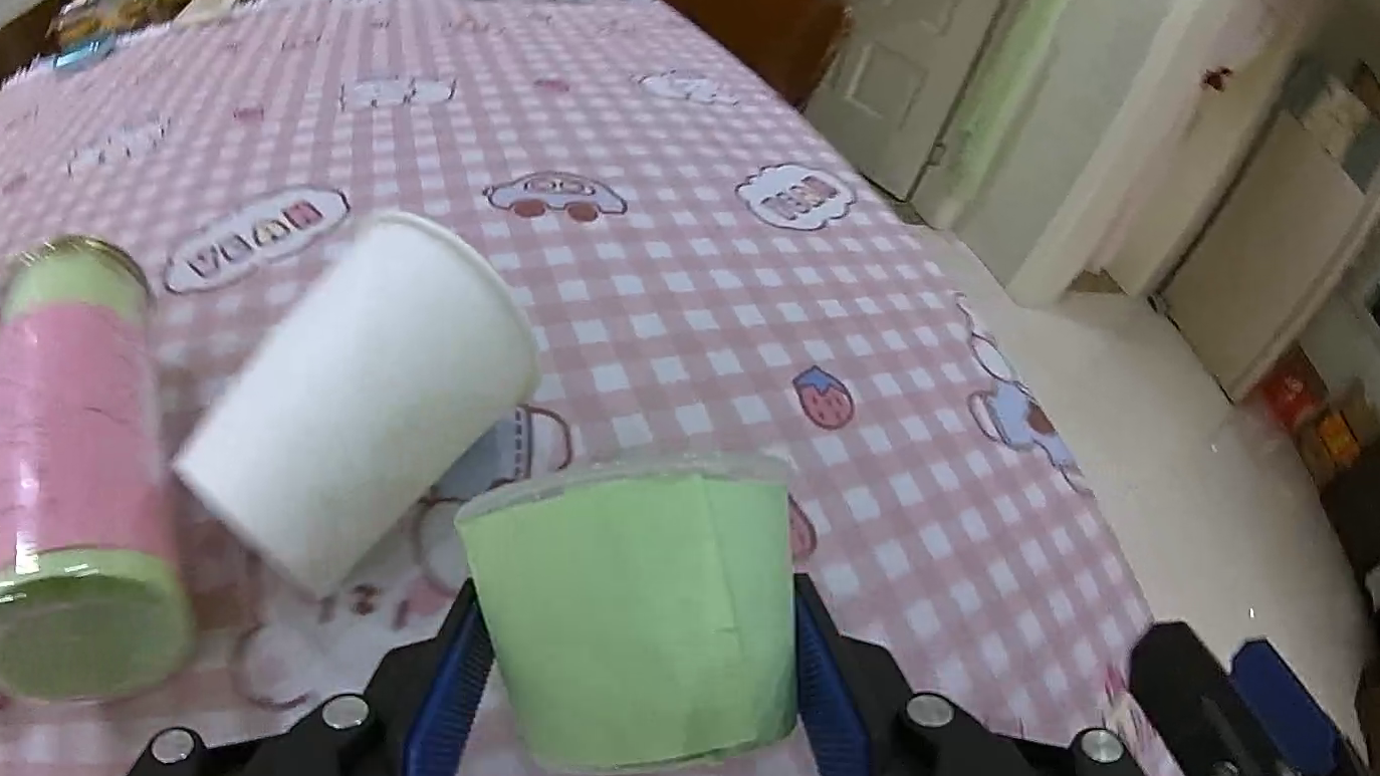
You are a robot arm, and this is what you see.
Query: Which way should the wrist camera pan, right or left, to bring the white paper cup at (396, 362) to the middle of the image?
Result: Left.
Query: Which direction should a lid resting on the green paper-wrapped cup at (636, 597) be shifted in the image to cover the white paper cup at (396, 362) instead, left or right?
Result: Left.
